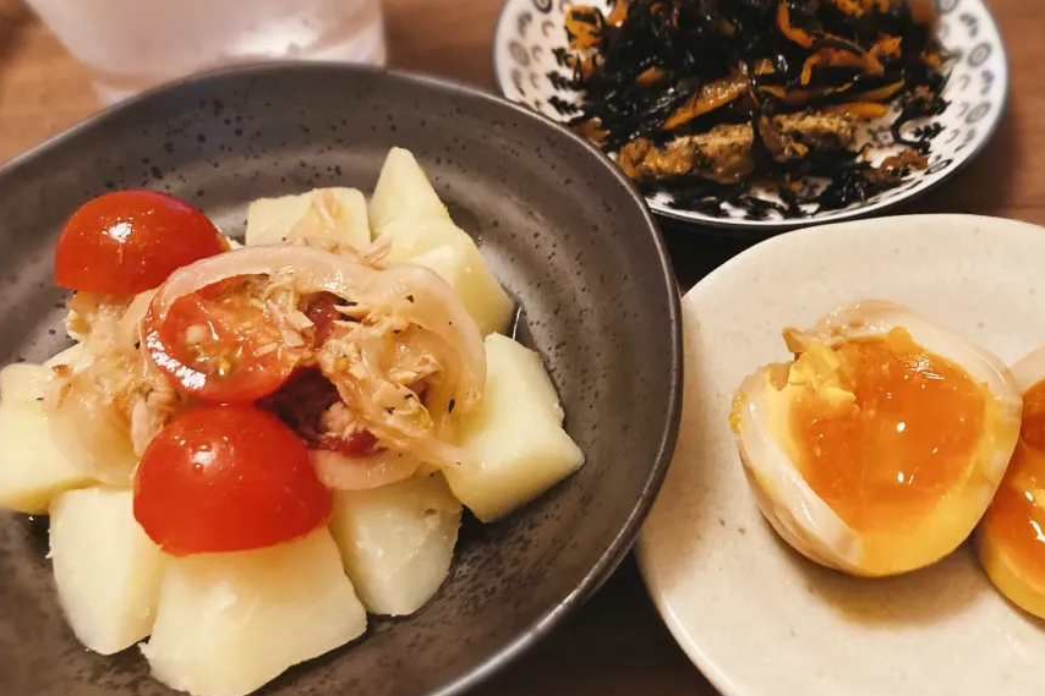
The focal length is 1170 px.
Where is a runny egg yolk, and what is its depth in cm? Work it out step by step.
Location: (885, 429)
Opposite edges: (821, 346), (934, 505)
Span in the image = √((934 - 821)² + (505 - 346)²) = 195 px
Real span ≈ 3.1 cm
Distance = focal length · real span / span in the image = 1170 · 3.1 / 195 = 18.6 cm
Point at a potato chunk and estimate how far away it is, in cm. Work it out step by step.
Location: (250, 615)
Opposite edges: (145, 655), (348, 581)
Span in the image = √((348 - 145)² + (655 - 581)²) = 216 px
Real span ≈ 3.1 cm
Distance = focal length · real span / span in the image = 1170 · 3.1 / 216 = 16.8 cm
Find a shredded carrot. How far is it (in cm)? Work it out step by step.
Location: (709, 99)
Opposite edges: (662, 126), (747, 78)
Span in the image = √((747 - 662)² + (126 - 78)²) = 98 px
Real span ≈ 2.2 cm
Distance = focal length · real span / span in the image = 1170 · 2.2 / 98 = 26.3 cm
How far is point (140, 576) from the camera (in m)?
0.176
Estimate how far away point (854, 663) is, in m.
0.177
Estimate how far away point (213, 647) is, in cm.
16.5
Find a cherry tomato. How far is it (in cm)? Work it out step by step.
Location: (226, 483)
Opposite edges: (136, 483), (327, 488)
Span in the image = √((327 - 136)² + (488 - 483)²) = 191 px
Real span ≈ 2.7 cm
Distance = focal length · real span / span in the image = 1170 · 2.7 / 191 = 16.5 cm
